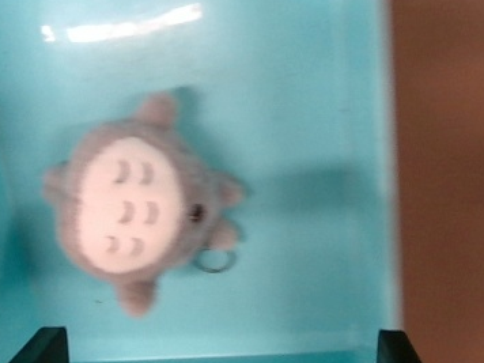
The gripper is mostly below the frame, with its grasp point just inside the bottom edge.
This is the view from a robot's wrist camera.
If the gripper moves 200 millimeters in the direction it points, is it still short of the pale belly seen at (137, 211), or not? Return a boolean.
False

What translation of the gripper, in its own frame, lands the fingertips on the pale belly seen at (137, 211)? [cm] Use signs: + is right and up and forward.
-4.9, 2.8, 10.2

